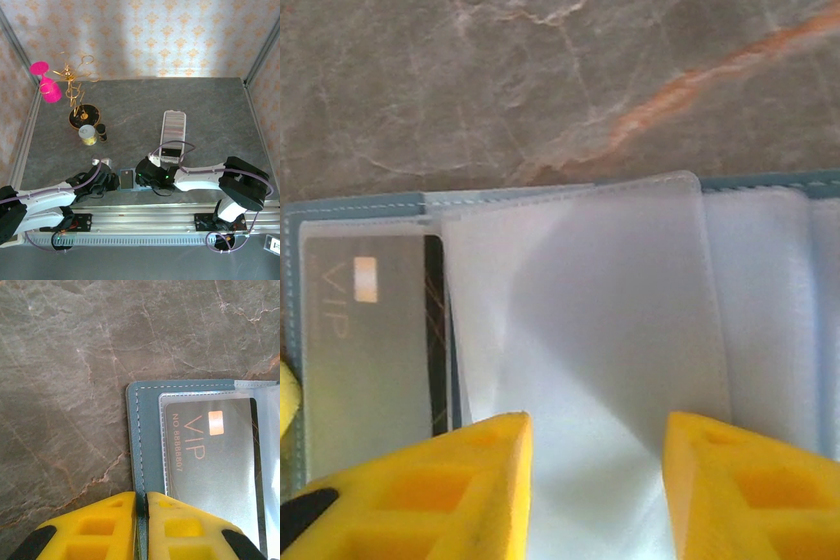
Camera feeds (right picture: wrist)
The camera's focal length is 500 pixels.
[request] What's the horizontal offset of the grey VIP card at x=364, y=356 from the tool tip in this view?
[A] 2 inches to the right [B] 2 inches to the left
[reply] B
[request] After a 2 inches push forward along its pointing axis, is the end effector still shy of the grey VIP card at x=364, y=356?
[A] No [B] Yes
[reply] A
